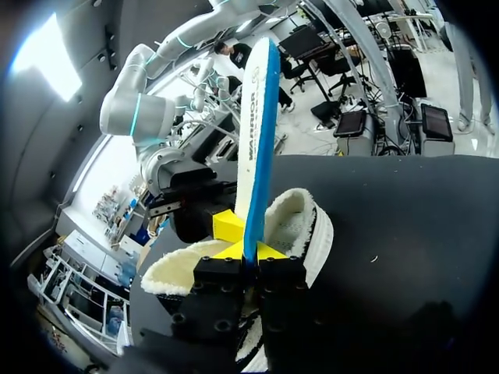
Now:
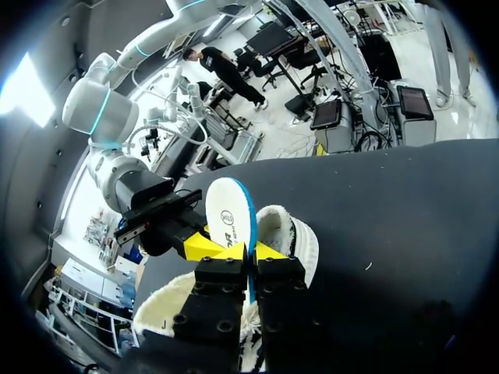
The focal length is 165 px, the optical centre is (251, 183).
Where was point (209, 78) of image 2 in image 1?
[238, 73]
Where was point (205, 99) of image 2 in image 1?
[233, 94]
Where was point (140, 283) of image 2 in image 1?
[145, 260]
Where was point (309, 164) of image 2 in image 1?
[330, 161]
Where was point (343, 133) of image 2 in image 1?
[364, 144]
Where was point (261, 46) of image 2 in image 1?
[293, 48]
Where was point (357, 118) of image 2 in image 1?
[380, 132]
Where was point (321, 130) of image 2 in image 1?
[344, 138]
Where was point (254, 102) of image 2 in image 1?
[281, 103]
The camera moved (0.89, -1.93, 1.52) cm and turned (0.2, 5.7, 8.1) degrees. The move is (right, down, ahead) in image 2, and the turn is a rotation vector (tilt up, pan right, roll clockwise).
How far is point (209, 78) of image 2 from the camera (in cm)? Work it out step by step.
Same point in image 1: (238, 73)
Lens distortion: too large to triangulate
Depth: about 384.7 cm
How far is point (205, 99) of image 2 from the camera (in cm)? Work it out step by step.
Same point in image 1: (233, 94)
Lens distortion: too large to triangulate
Depth: about 200.3 cm
